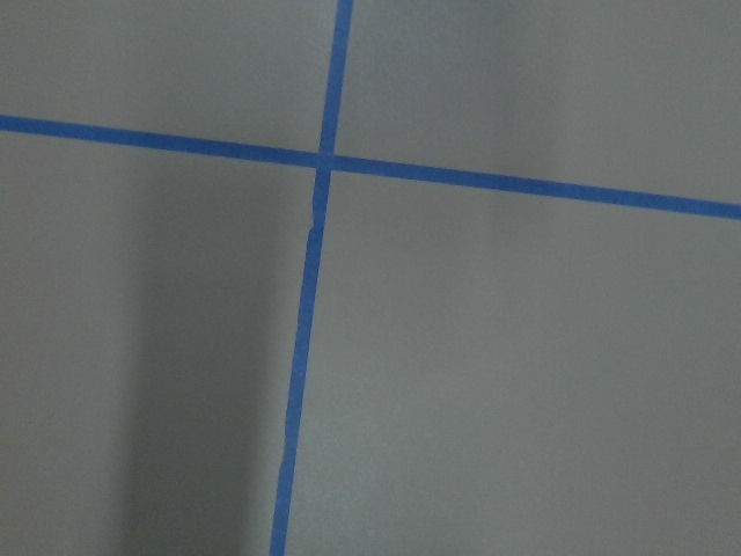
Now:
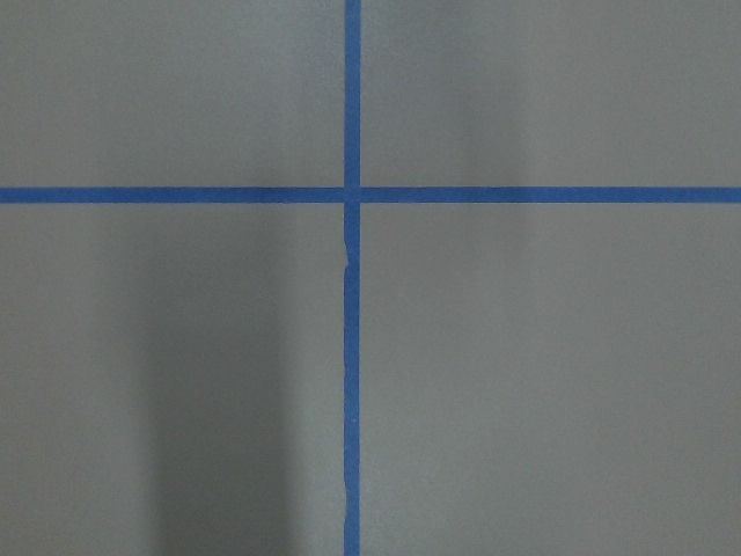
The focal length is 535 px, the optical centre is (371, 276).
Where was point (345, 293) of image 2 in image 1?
[307, 254]
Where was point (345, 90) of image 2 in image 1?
[331, 62]
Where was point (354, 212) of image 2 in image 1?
[325, 178]
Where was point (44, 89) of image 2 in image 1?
[47, 24]
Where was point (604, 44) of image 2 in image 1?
[583, 49]
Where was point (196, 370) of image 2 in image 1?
[158, 307]
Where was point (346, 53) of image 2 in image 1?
[336, 27]
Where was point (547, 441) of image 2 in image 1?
[478, 417]
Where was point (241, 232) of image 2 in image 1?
[216, 183]
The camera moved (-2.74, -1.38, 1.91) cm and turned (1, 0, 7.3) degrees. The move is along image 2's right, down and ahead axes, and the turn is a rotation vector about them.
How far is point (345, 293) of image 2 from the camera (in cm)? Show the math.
Same point in image 1: (307, 254)
Lens distortion: small
With the camera's turn undone = (307, 254) rotated by (-1, 0, -7.3) degrees = (305, 272)
Shift in x = 305 - 345 = -40 px
Pixels from centre = 305 - 371 = -66 px
Depth = (focal length * move right - pixels from centre * move ahead) / shift = (535 * (-2.74) - (-66) * 1.91) / (-40) = (-1465.9 - (-126.06)) / (-40) = -1339.84 / (-40) = 33.5 cm
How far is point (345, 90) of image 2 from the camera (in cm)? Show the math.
Same point in image 1: (331, 62)
Lens distortion: small
With the camera's turn undone = (331, 62) rotated by (-1, 0, -7.3) degrees = (305, 79)
Shift in x = 305 - 345 = -40 px
Pixels from centre = 305 - 371 = -66 px
Depth = (focal length * move right - pixels from centre * move ahead) / shift = (535 * (-2.74) - (-66) * 1.91) / (-40) = (-1465.9 - (-126.06)) / (-40) = -1339.84 / (-40) = 33.5 cm
